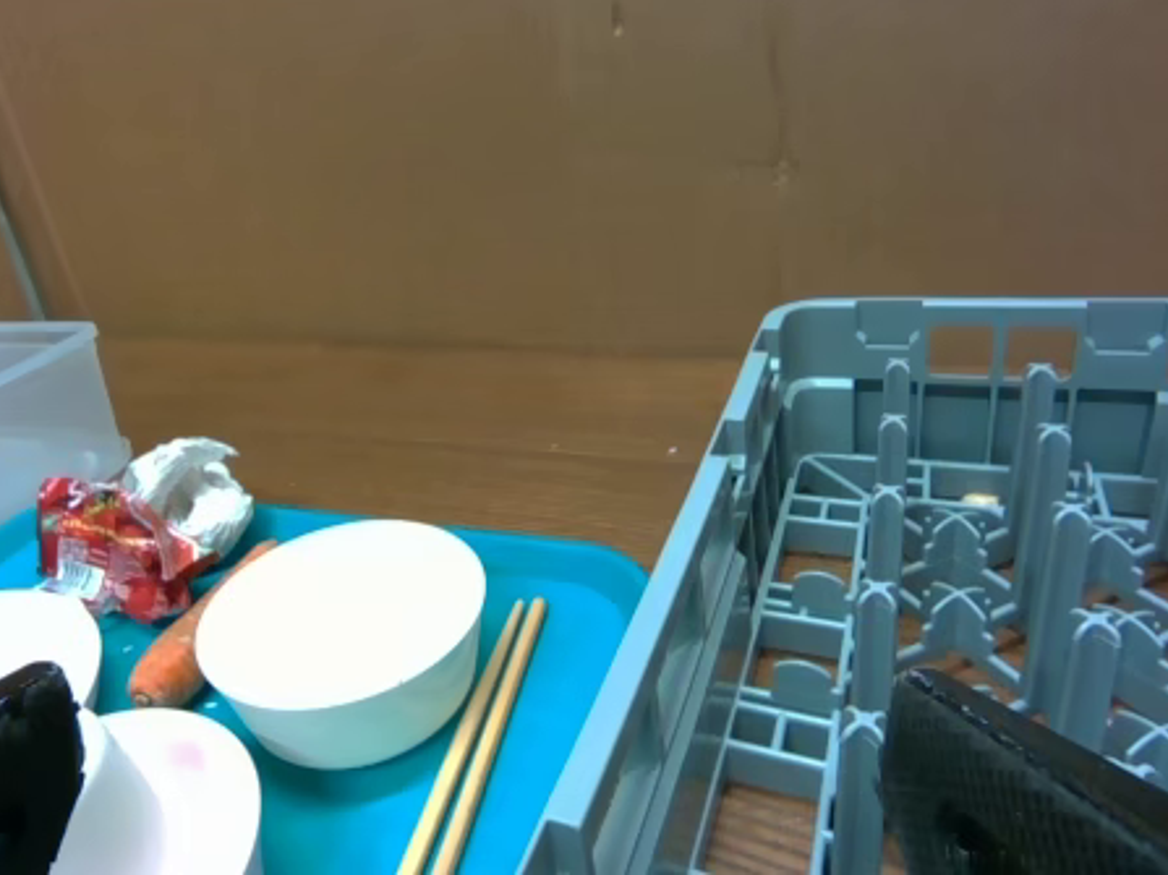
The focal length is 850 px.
<question>Who's closer to the camera, the white bowl at column 338, row 636 or the red shiny snack wrapper at column 116, row 560?</question>
<answer>The white bowl.</answer>
<question>Tell me how wide the white bowl at column 338, row 636 is.</question>
<answer>4.4 inches.</answer>
